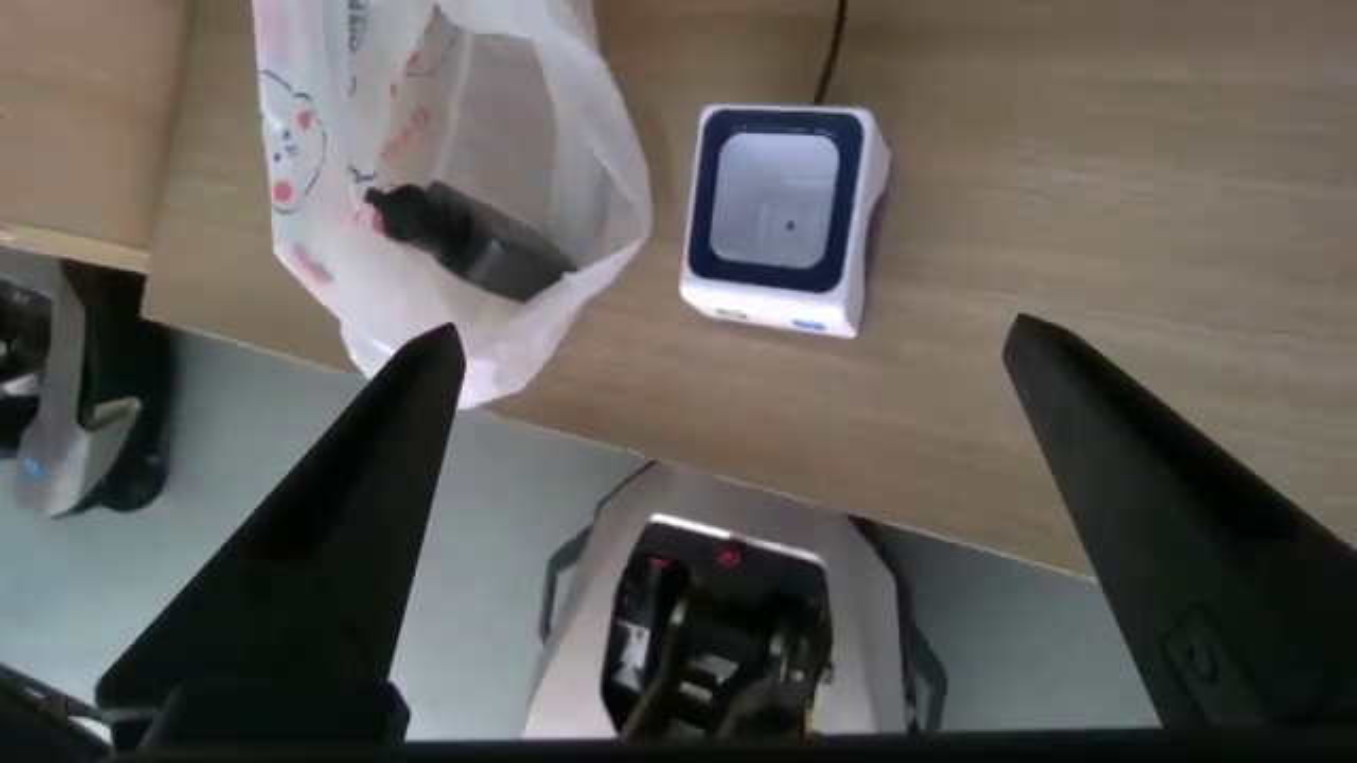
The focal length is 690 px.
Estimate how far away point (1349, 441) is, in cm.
31.1
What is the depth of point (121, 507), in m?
1.651
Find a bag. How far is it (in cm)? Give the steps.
Pixel: (319, 128)
Edge pixels: (270, 204), (651, 204)
Apparent span = 651 - 270 = 381 px
Physical span: about 21.8 cm
Distance from the camera = focal length * physical span / apparent span = 690 * 21.8 / 381 = 39.5 cm
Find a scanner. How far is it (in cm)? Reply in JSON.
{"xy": [779, 219], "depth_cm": 35.6}
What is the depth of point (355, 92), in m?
0.438
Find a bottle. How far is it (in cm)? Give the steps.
Pixel: (471, 240)
Edge pixels: (378, 190), (552, 283)
Apparent span = sqrt((552 - 378)^2 + (283 - 190)^2) = 197 px
Physical span: about 11.2 cm
Distance from the camera = focal length * physical span / apparent span = 690 * 11.2 / 197 = 39.2 cm
